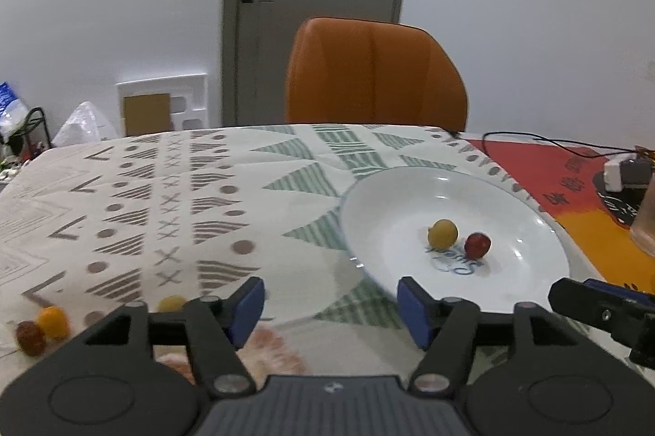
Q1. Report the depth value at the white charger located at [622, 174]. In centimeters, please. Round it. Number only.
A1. 45

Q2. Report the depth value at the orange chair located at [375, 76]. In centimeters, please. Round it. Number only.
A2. 78

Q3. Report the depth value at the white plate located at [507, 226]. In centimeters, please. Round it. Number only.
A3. 31

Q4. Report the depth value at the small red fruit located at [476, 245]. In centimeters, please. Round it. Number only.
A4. 27

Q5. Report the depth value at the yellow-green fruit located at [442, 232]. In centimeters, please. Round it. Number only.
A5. 28

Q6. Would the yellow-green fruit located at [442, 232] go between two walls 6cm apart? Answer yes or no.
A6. Yes.

